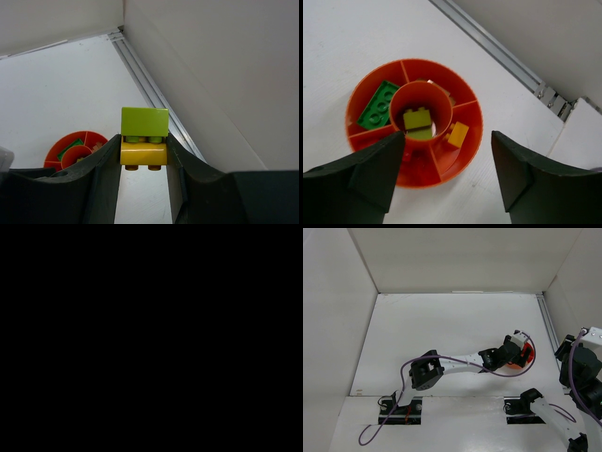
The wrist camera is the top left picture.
The range from the camera to the bowl located at (57,150) is 16.5in.
In this photo, of the point at (81,65) and the lime green brick located at (144,122), the one closer to the camera is the lime green brick located at (144,122).
The depth of the yellow brick located at (142,152) is 5.0in.
Given the point at (290,154) and the point at (79,177), the farther one from the lens is the point at (290,154).
The camera is separated from the point at (182,58) by 19.8in.
Looking through the camera, the point at (21,139) is about 19.7in away.
A string stretched from the bowl located at (57,150) to the yellow brick located at (142,152) would measure 14.1in.
Between the point at (205,216) and the point at (19,44), the more distant from the lens is the point at (19,44).
